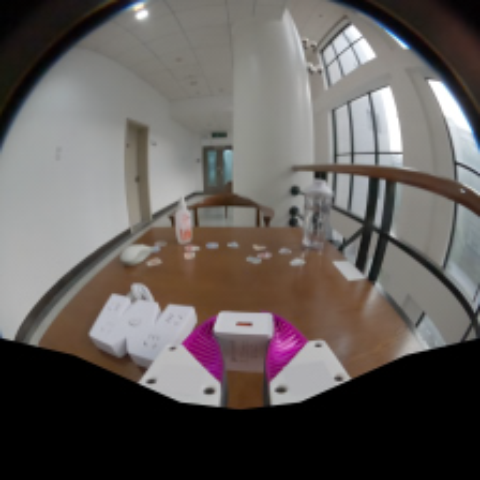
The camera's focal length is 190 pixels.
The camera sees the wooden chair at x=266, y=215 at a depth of 1014 millimeters.
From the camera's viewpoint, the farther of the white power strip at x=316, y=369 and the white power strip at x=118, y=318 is the white power strip at x=118, y=318.
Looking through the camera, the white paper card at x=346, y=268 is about 441 millimeters away.
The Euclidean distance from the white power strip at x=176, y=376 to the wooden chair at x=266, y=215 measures 982 millimeters.
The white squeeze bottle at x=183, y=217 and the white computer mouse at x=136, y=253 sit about 188 millimeters from each other.
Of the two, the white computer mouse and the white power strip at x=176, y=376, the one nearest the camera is the white power strip.
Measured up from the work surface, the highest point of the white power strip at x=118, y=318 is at 34 millimeters.
